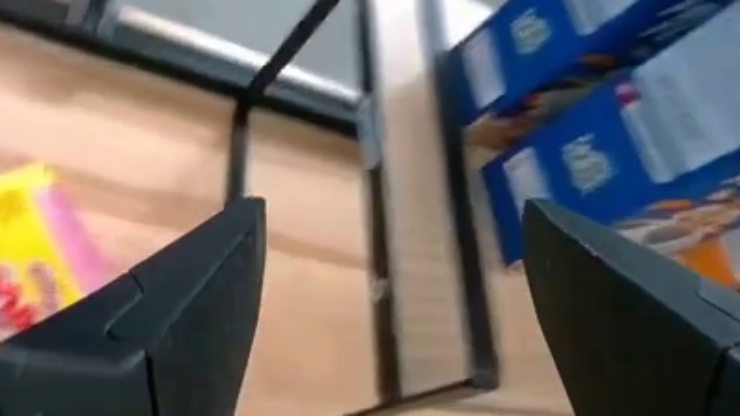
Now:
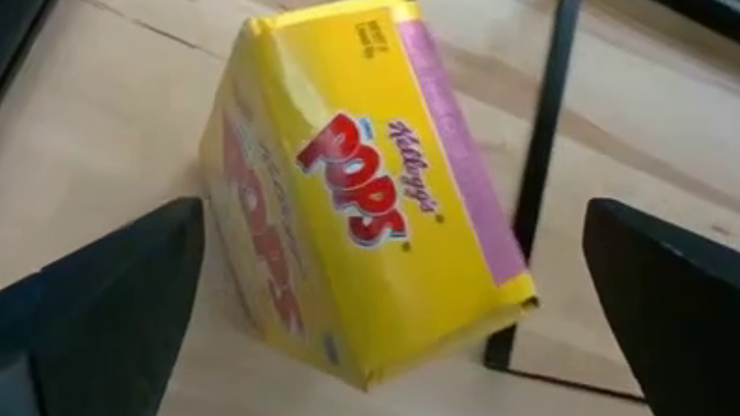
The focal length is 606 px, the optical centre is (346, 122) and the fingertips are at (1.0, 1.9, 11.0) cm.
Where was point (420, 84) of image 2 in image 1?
[50, 231]
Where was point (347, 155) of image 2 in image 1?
out of view
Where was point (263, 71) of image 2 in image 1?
out of view
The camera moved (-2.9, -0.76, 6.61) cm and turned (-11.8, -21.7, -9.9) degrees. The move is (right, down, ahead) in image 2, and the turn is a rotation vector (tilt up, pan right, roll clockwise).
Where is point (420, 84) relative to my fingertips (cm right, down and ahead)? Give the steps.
Same point in image 1: (50, 231)
Lens distortion: small
With the camera's turn undone = (50, 231) rotated by (11.8, 21.7, 9.9) degrees = (299, 72)
Parallax in x = 299 − 420 = -121 px
Pixels from centre = 299 − 346 = -47 px
Depth = (focal length × move right − pixels from centre × move ahead) ÷ parallax = (606 × (-2.9) − (-47) × 6.61) ÷ (-121) = (-1757.4 − (-310.67)) ÷ (-121) = -1446.73 ÷ (-121) = 12.0 cm
Right of the camera = (x − centre x) × depth ÷ focal length = (420 − 346) × 12.0 ÷ 606 = 1.5 cm
Down from the camera = (y − centre y) × depth ÷ focal length = (84 − 122) × 12.0 ÷ 606 = -0.8 cm
From the fingertips = (right, down, depth) − fingertips = (1.5, -0.8, 12.0) − (1.0, 1.9, 11.0) = (0.5, -2.7, 1.0) cm
Is that point where the fingertips would close? no
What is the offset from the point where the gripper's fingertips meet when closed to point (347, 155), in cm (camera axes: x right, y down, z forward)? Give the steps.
Same point in image 1: out of view, so can't triangulate
Estimated depth ≈ 11.1 cm
Right of the camera = (x − centre x) × depth ÷ focal length = (347 − 346) × 11.1 ÷ 606 = 0.0 cm
Down from the camera = (y − centre y) × depth ÷ focal length = (155 − 122) × 11.1 ÷ 606 = 0.6 cm
From the fingertips = (right, down, depth) − fingertips = (0.0, 0.6, 11.1) − (1.0, 1.9, 11.0) = (-1.0, -1.3, 0.1) cm
Is that point where the fingertips would close? maybe
